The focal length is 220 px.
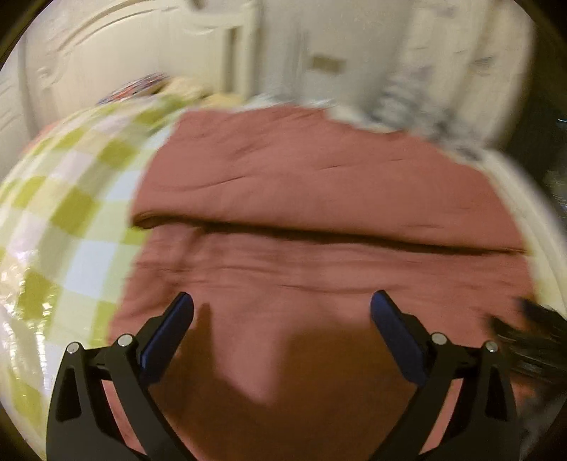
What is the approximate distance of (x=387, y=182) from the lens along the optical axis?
0.166m

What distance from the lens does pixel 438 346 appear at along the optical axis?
2.30 inches

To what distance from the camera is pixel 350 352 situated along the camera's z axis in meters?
0.111

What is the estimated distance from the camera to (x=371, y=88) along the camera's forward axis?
90.5 centimetres

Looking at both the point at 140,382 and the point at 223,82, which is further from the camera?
the point at 223,82

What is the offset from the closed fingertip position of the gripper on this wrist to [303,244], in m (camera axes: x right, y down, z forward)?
(0.015, -0.027, 0.027)

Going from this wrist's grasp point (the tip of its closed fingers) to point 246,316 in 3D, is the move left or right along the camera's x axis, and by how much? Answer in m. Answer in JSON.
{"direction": "left", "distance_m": 0.021}

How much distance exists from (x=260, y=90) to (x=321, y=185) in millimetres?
1043

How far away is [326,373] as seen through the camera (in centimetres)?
10.3

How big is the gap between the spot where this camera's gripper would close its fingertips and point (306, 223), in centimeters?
4.7

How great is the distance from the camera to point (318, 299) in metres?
0.132

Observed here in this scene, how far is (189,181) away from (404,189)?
17.3 centimetres

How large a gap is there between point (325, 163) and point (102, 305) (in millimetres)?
216

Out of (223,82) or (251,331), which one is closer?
(251,331)

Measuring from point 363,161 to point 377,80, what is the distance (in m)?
1.098

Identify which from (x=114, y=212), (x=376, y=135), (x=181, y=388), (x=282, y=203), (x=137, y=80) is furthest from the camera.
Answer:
(x=137, y=80)

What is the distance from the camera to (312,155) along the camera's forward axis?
17.4 cm

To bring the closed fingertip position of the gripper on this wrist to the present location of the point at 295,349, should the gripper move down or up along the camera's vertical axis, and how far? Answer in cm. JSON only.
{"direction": "down", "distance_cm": 3.0}

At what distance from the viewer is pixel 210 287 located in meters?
0.128

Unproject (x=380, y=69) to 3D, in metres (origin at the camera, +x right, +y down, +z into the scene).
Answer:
(0.507, -0.848, 0.815)

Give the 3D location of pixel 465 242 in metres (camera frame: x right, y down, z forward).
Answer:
(0.170, 0.008, 0.152)

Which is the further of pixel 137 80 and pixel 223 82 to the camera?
pixel 223 82

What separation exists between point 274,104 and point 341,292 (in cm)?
92.1

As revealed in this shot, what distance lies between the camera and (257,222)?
144 mm

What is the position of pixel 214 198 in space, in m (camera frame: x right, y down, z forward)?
(-0.046, -0.024, 0.141)

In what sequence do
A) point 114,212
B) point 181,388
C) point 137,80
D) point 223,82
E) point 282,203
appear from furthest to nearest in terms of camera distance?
1. point 223,82
2. point 137,80
3. point 114,212
4. point 282,203
5. point 181,388

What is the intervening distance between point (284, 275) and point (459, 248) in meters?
0.180
